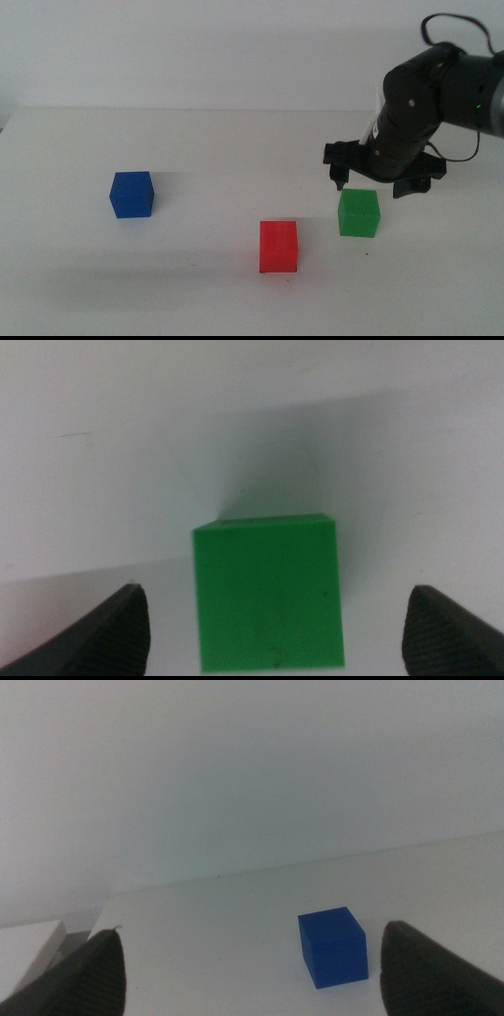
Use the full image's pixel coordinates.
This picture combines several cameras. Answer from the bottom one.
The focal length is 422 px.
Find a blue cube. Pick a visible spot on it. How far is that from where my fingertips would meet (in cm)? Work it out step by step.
Where the fingertips would meet: at (252, 958), depth: about 11.9 cm
Blue cube: at (334, 947), depth: about 37.5 cm
Forward = object depth - fingertip depth = 37.5 - 11.9 = 25.6 cm
Right of the fingertips: about 8.1 cm
Down from the fingertips: about 5.7 cm
Distance = sqrt(forward^2 + right^2 + down^2) = sqrt(25.6^2 + 8.1^2 + 5.7^2) = 27.4 cm
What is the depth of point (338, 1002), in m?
0.38
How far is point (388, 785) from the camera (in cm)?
61.0
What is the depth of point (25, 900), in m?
0.66
